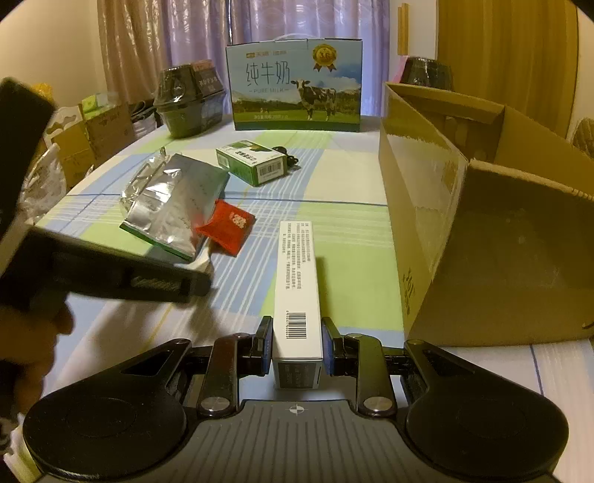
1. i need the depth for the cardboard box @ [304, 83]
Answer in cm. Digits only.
47.1
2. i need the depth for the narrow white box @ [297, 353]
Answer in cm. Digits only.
12.0
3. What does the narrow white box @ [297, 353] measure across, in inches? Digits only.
0.9
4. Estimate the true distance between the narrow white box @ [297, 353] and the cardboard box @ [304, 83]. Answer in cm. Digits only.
52.2
